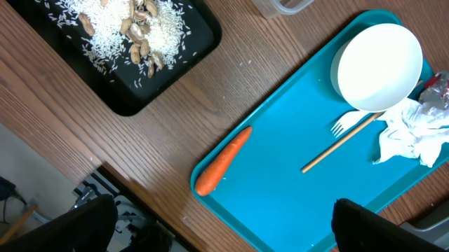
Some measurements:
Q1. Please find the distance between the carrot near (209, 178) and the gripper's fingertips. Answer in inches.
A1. 11

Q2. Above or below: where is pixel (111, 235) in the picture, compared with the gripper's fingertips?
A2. below

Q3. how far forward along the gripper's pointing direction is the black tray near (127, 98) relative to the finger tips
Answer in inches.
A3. 10

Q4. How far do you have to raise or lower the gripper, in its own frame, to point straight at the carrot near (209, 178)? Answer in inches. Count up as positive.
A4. -6

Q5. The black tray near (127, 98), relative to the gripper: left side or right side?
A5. left

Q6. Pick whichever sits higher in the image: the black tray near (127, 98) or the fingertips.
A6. the black tray near (127, 98)

